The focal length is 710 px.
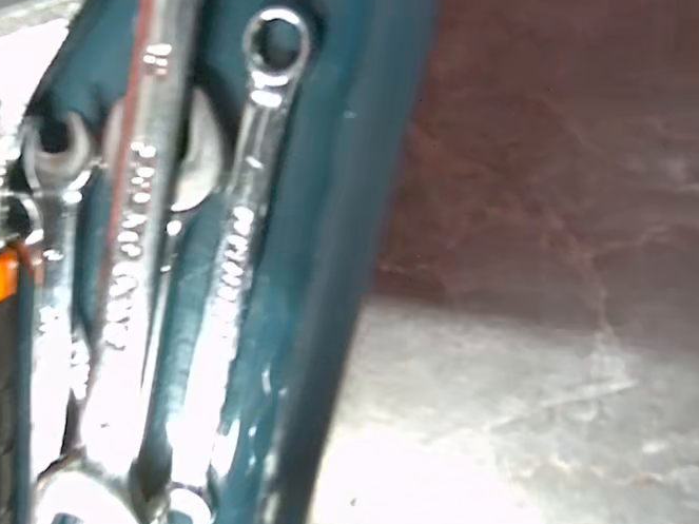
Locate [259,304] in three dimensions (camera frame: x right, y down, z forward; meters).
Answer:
(-0.019, 0.008, 0.147)

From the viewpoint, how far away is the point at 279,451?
93mm

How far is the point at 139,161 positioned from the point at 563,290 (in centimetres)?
8.3

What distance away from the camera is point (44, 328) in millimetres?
149

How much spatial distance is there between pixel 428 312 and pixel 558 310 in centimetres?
2.3

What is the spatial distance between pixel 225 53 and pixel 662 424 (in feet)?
0.340

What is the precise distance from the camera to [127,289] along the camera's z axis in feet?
0.468

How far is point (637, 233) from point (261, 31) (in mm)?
75

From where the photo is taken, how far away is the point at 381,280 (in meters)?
0.149

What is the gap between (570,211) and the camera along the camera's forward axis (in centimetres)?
14.4

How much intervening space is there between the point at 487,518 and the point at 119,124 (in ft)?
0.352

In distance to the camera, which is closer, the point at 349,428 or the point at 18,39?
the point at 18,39

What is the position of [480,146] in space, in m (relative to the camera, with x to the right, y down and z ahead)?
(0.022, -0.019, 0.143)

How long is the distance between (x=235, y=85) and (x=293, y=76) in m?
0.012

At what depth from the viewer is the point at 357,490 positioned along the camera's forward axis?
159mm

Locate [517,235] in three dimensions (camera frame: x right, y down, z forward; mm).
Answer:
(29, -4, 146)

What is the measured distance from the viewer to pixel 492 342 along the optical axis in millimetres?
150

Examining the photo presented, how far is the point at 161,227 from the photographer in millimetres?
141

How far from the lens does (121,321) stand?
144 mm
